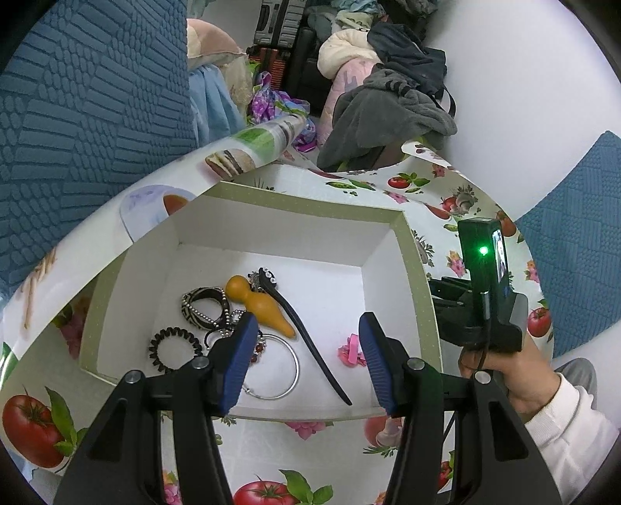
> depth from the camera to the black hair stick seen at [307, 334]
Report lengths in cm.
about 23.6 cm
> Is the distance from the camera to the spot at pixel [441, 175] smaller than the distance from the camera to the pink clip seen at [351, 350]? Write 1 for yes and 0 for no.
0
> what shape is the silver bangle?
it's a thin round ring.
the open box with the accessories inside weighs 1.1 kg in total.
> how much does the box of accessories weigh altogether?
1.1 kg
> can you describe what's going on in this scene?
a two-fingered gripper is held over an open box with bracelets and other small accessories in it, on a tablecloth with a food print. a hand at the right is holding another device with a glowing green light. behind the table there's a messy pile of clothes and bags.
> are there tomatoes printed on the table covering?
yes, several red ones
